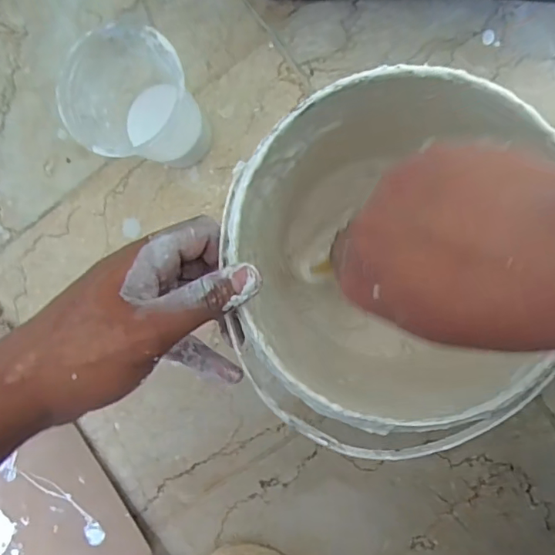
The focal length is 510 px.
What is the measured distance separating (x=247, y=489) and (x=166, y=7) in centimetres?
43.7

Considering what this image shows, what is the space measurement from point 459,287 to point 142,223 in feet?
1.120

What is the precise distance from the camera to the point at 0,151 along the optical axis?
1.590ft

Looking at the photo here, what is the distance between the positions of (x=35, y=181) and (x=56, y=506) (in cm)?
30.6

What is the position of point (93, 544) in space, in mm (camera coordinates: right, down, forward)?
(-169, 245, 464)

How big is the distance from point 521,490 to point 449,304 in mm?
317

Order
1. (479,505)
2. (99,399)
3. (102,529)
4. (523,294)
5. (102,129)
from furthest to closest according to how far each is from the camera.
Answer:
(102,529) → (479,505) → (102,129) → (99,399) → (523,294)

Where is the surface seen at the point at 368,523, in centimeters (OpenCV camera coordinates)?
(7.9, 21.6, 44.2)

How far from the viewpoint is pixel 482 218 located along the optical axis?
17.7 cm

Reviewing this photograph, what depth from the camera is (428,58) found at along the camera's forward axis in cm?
42.3

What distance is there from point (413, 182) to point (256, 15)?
12.31 inches

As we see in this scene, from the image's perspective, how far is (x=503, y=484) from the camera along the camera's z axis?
0.421 metres

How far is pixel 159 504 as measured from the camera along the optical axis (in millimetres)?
469

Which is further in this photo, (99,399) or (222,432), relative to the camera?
(222,432)

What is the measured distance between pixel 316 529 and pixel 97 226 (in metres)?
0.339

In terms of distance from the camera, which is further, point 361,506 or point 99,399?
point 361,506

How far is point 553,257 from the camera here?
0.154 metres

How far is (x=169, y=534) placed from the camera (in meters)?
0.469

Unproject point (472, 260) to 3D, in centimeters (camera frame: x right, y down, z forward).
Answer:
(6.8, -0.6, 17.7)

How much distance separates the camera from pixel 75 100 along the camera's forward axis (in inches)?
13.85

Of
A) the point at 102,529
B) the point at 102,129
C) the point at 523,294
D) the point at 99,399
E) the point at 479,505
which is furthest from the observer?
the point at 102,529

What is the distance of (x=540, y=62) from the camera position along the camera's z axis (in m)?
0.408

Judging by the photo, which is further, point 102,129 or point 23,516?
point 23,516
